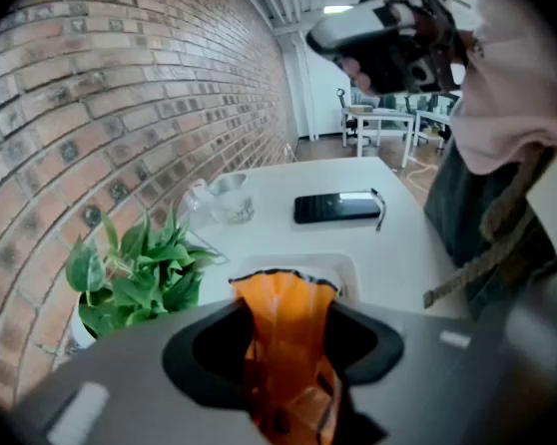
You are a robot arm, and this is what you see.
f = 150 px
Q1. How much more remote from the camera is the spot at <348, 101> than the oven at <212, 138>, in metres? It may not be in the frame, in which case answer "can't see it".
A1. can't see it

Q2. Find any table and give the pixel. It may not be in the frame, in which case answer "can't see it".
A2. <390, 262>

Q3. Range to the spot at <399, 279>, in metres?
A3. approx. 0.161 m

